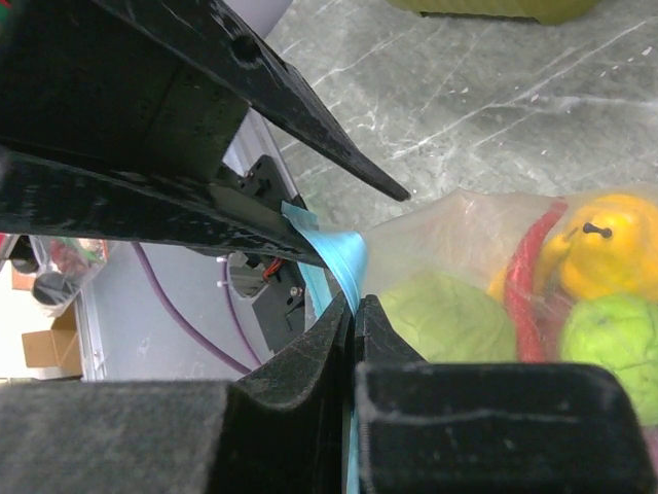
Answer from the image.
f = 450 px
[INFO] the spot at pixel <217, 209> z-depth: 5.9 in.
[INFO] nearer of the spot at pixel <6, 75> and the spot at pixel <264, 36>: The spot at pixel <6, 75>.
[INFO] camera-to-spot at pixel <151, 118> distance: 5.7 in.
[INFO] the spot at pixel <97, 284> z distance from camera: 33.8 in.
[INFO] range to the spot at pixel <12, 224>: 4.6 in.
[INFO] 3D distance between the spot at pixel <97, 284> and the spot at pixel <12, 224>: 32.3 in.
